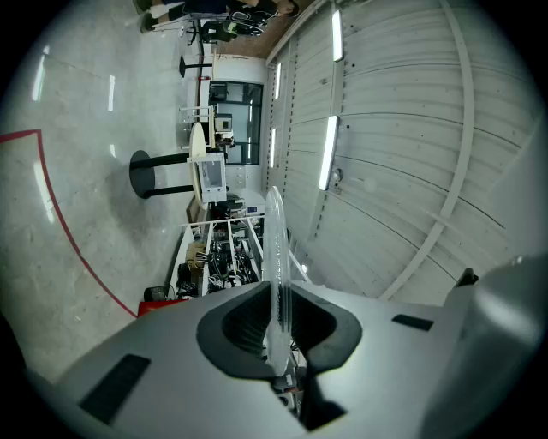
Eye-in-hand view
- depth at point (356, 138) (m): 1.7
- camera range to point (350, 215) (m): 2.1
- point (307, 103) z distance from camera (m): 2.6
- measured depth of point (175, 279) (m): 1.5
- Distance (point (306, 225), point (350, 215)) (m): 1.5
- point (339, 178) depth (from camera) (m): 1.8
- camera-to-point (306, 225) distance (m): 3.5
